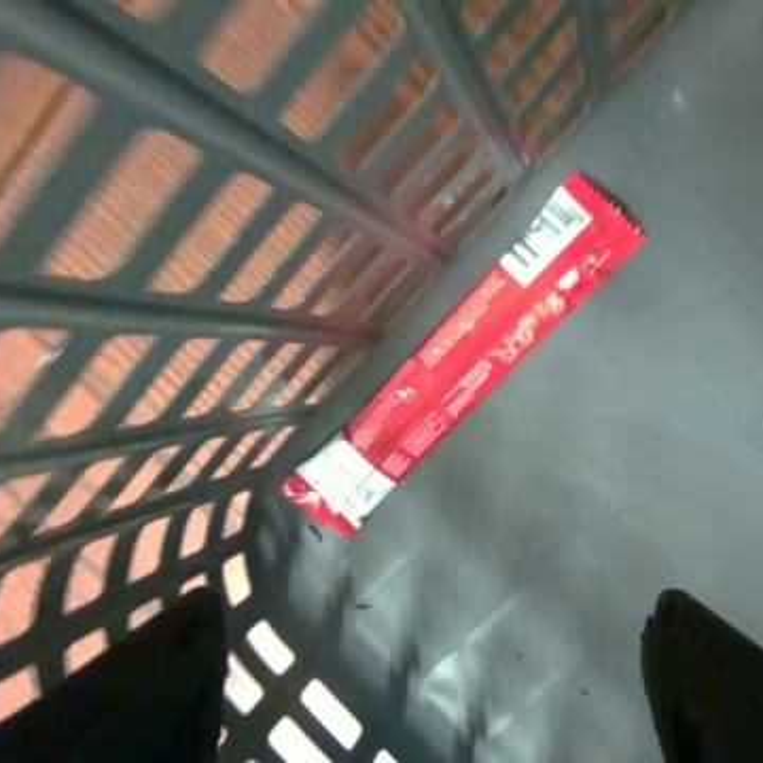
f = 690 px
How far does the package located at x=581, y=240 sit from the gripper fingertips?
=> Approximately 17.5 cm
